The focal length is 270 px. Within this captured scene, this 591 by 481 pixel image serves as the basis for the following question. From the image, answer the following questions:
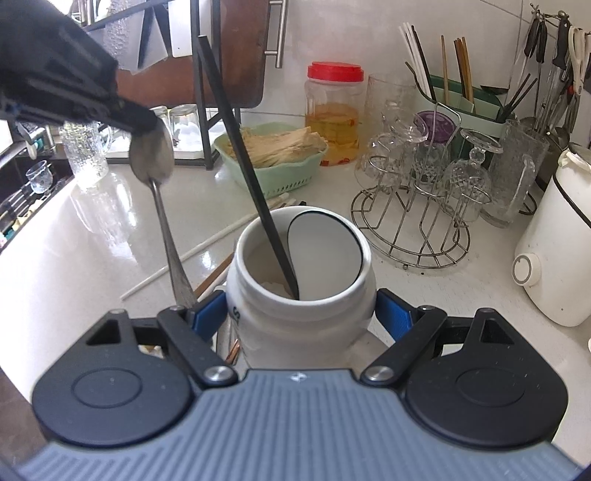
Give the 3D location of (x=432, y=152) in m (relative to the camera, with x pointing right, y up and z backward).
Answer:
(0.165, 0.093, -0.299)

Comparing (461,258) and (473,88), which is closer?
(461,258)

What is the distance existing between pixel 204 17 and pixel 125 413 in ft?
1.536

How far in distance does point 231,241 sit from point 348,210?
159 mm

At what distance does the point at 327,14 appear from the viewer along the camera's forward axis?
37.1cm

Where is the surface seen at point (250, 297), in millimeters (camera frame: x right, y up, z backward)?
(-18, -26, -100)

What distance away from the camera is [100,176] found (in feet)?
1.377

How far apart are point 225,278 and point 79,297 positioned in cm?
18.3

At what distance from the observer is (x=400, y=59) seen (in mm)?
398

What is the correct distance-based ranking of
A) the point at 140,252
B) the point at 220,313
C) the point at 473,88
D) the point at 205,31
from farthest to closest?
the point at 473,88
the point at 205,31
the point at 140,252
the point at 220,313

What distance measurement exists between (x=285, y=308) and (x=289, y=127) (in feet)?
1.259

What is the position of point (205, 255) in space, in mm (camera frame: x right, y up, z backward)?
(-105, -30, -293)

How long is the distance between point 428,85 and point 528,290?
31.8 cm

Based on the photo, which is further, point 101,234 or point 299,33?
point 299,33

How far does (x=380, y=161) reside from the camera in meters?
0.325

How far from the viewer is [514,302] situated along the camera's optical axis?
24.5 centimetres

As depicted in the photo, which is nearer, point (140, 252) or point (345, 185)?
point (140, 252)

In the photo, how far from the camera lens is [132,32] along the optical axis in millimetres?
292

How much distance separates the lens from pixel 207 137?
398 millimetres

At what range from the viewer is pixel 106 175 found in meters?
0.430

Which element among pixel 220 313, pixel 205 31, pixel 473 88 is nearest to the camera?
pixel 220 313

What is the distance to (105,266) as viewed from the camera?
0.271 metres

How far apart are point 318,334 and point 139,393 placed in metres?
0.070
